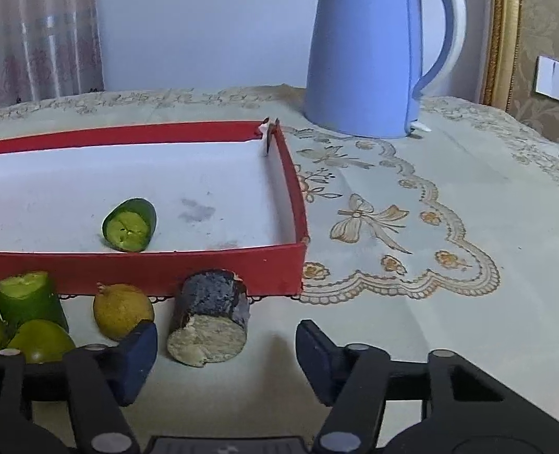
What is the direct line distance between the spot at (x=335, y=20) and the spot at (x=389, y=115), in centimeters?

Straight line: 13.0 centimeters.

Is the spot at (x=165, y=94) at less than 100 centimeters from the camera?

Yep

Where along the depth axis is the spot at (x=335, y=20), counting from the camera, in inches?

It's 16.2 inches away.

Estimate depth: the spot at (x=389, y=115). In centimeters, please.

44.8 centimeters.

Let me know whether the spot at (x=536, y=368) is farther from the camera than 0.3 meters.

Nope

